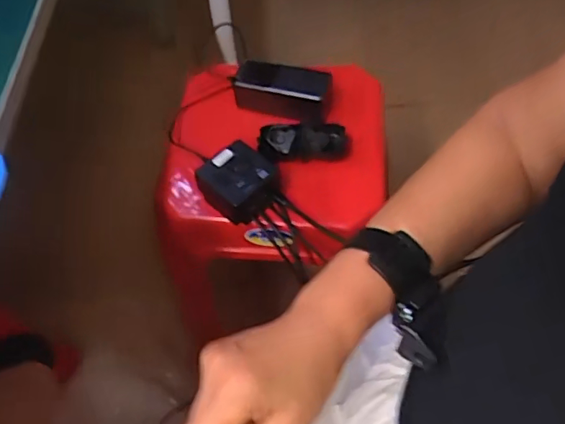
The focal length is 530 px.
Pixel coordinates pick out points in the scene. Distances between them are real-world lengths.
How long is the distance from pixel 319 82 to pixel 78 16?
0.878 metres

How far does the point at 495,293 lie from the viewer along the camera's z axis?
311 mm

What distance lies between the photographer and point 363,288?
0.361 m

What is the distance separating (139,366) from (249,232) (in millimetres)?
443

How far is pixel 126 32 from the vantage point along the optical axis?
1450mm

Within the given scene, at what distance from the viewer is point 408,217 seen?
1.246 feet

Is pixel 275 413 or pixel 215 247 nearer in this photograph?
pixel 275 413

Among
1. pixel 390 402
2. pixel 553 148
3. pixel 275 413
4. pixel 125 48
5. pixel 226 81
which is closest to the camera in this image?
pixel 275 413

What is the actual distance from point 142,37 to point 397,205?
4.278 feet

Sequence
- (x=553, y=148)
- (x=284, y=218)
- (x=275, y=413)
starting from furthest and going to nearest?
(x=284, y=218) → (x=553, y=148) → (x=275, y=413)

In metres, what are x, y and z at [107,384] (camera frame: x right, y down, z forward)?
(-0.294, 0.290, 0.900)

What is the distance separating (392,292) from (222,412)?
13.8cm

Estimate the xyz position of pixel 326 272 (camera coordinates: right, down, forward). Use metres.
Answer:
(0.031, 0.042, 0.373)

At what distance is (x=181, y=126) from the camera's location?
73.8 centimetres

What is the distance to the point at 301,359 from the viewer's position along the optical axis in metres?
0.328

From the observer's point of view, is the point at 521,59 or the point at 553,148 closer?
the point at 553,148

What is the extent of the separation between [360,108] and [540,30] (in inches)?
46.57

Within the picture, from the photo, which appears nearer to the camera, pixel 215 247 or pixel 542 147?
pixel 542 147

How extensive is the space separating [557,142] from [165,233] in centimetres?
54.4

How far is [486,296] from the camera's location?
31.6 cm

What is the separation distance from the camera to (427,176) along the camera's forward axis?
387 mm

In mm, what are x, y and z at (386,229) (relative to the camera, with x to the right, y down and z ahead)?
(74, 12, 381)

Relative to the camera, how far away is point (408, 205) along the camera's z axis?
1.254ft
